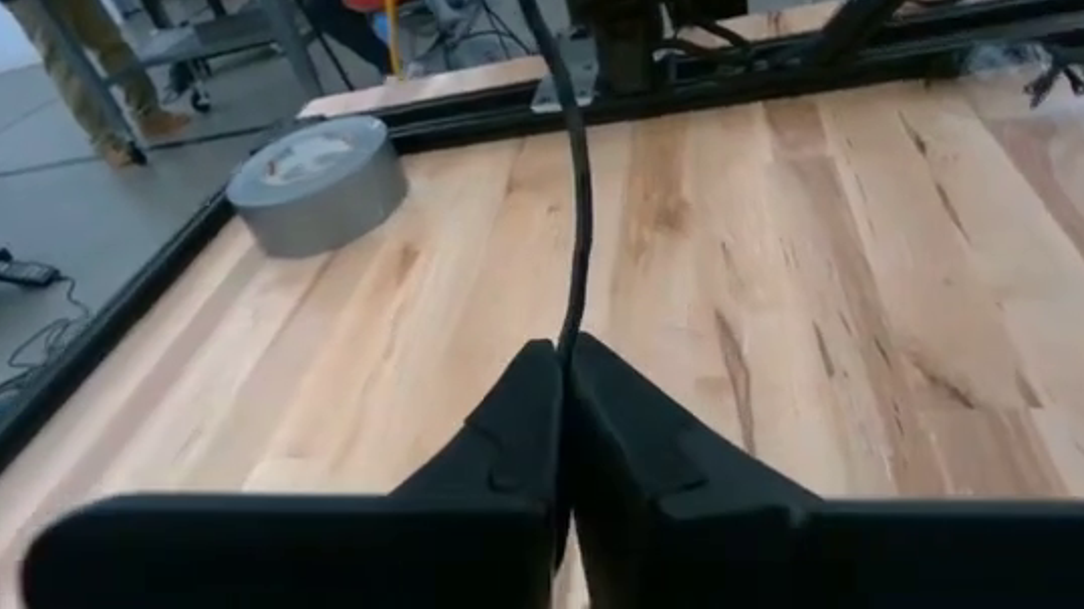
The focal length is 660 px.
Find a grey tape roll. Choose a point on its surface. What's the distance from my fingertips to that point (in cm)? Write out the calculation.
Where the fingertips would meet: at (565, 366), depth ≈ 11.0 cm
Grey tape roll: at (319, 186), depth ≈ 47.8 cm
Ahead = object depth - fingertip depth = 47.8 - 11.0 = 36.8 cm
Right of the fingertips ≈ -14.6 cm
Down from the fingertips ≈ -6.7 cm
Distance = √(ahead² + right² + down²) = √(36.8² + (-14.6)² + (-6.7)²) = 40.2 cm
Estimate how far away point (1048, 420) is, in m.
0.248
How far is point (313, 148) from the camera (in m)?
0.542
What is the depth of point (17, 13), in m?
2.696
